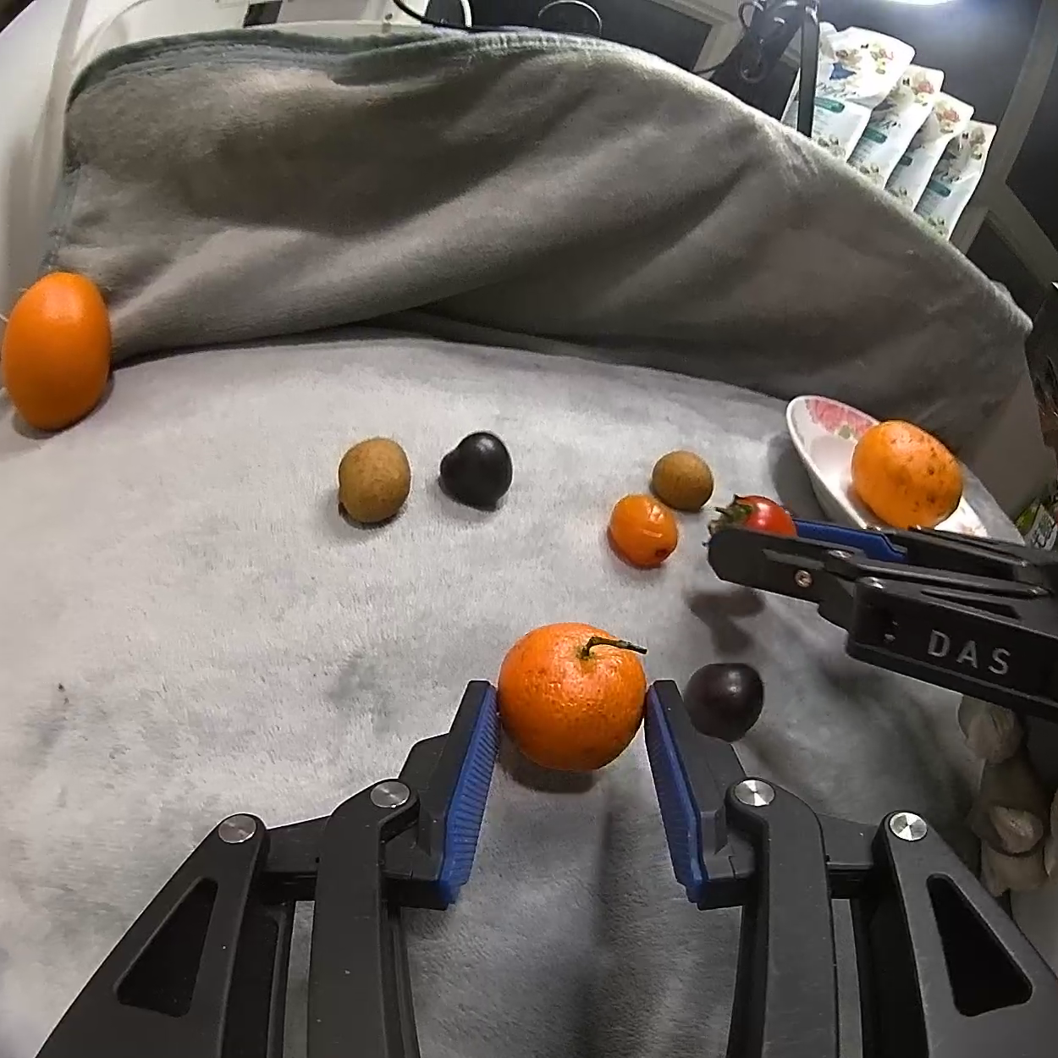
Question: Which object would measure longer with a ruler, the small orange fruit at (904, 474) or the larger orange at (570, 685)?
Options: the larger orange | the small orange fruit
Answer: the small orange fruit

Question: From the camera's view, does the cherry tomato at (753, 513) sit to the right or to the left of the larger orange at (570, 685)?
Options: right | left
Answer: right

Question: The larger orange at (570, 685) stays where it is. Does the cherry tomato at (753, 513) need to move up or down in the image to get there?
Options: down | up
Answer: down

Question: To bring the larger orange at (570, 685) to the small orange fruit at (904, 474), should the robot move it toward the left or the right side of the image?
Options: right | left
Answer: right

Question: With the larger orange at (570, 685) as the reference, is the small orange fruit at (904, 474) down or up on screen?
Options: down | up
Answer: up

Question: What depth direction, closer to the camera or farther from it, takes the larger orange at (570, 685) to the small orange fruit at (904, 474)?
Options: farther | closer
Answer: farther

